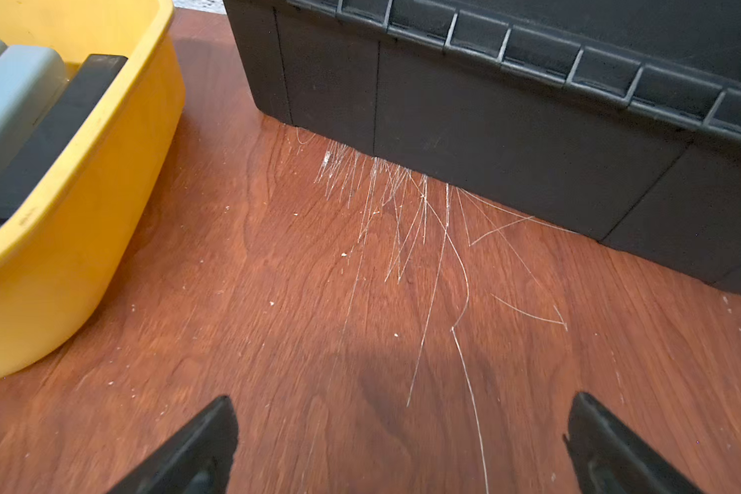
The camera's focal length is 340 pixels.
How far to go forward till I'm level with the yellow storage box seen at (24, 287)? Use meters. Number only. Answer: 0.028
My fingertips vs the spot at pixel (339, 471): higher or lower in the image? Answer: higher
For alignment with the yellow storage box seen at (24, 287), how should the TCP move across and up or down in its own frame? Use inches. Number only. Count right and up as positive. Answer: [-5.1, 0.8]
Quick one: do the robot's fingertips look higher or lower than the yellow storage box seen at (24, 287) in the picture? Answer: lower
